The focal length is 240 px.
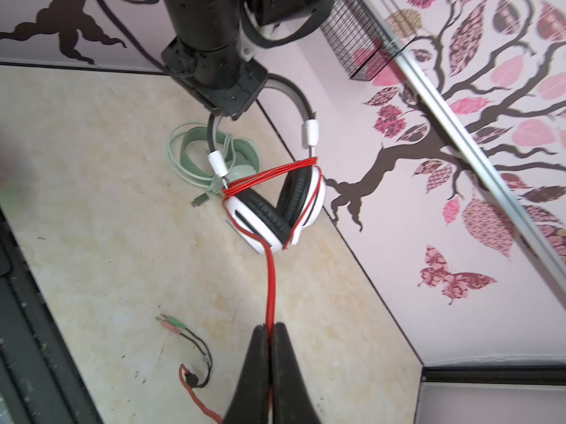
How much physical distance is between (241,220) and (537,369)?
2.909 ft

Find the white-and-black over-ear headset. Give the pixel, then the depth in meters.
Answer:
[245, 216], 0.302 meters

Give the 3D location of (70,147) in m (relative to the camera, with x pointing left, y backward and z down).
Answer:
(0.386, -0.404, -0.109)

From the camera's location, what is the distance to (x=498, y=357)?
2.471 ft

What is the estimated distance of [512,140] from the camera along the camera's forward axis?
566mm

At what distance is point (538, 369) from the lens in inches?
26.74

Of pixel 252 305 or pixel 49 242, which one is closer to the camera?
pixel 49 242

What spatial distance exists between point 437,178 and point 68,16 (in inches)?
36.82

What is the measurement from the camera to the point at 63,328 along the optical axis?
317 millimetres

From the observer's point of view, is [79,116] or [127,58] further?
[127,58]

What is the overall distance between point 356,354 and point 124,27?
37.54 inches

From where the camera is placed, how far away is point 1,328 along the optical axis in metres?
0.281

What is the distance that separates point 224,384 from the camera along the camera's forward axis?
42.1cm

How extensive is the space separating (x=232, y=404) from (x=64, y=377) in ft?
1.287

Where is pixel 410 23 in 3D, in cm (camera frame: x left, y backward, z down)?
(-31.3, -58.5, -43.6)

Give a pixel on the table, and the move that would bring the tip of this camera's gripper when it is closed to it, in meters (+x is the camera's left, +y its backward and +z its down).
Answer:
(105,184), offset (0.322, -0.324, -0.094)

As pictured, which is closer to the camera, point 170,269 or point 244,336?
point 170,269

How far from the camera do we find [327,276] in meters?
0.707

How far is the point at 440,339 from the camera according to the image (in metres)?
0.826
